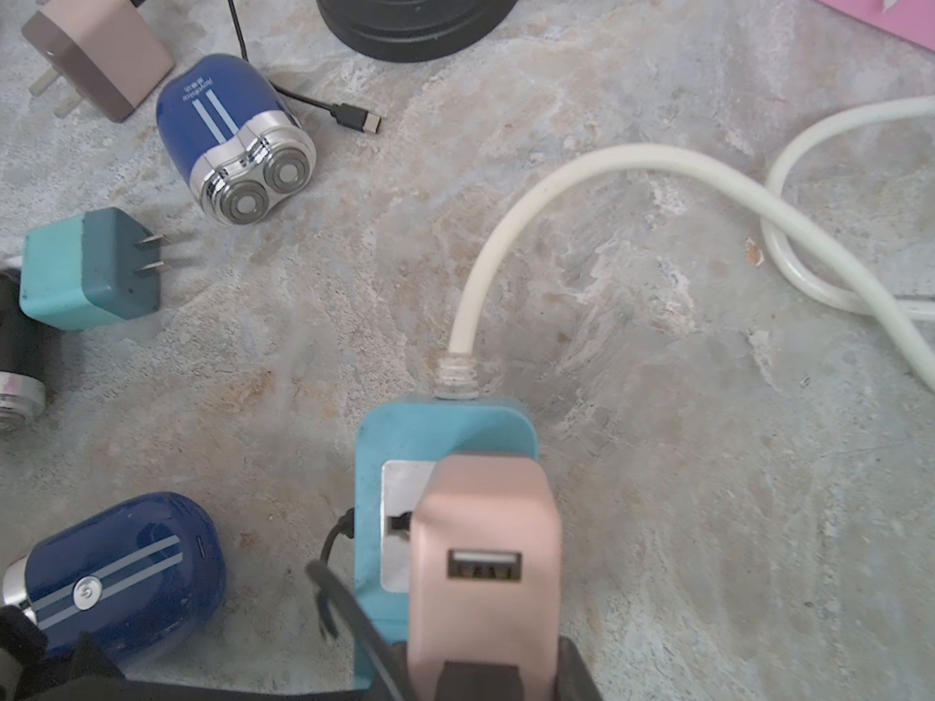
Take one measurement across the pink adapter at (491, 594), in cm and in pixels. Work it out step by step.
Actual size ~ 2.6 cm
Edge pixels: (409, 592), (559, 597)
Apparent size = sqrt((559 - 409)**2 + (597 - 592)**2) = 150 px
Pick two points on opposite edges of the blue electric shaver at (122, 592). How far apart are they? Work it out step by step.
Actual size ~ 5.3 cm
Edge pixels: (87, 519), (152, 653)
Apparent size = sqrt((152 - 87)**2 + (653 - 519)**2) = 149 px
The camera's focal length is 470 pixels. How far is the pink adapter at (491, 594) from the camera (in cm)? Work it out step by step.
Depth = focal length * actual size / apparent size = 470 * 2.6 / 150 = 8.1 cm
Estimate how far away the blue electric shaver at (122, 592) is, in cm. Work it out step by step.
Depth = focal length * actual size / apparent size = 470 * 5.3 / 149 = 16.7 cm
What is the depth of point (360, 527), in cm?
12.7
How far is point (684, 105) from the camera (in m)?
0.223
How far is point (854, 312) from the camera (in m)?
0.193
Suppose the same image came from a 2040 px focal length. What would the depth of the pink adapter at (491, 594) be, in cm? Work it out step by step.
Depth = focal length * actual size / apparent size = 2040 * 2.6 / 150 = 35.4 cm
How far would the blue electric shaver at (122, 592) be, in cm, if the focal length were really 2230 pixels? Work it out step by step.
Depth = focal length * actual size / apparent size = 2230 * 5.3 / 149 = 79.3 cm
